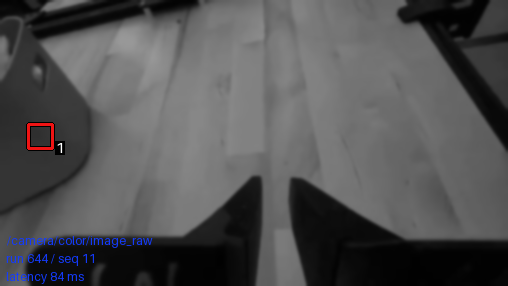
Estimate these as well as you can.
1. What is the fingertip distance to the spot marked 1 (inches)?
10.4
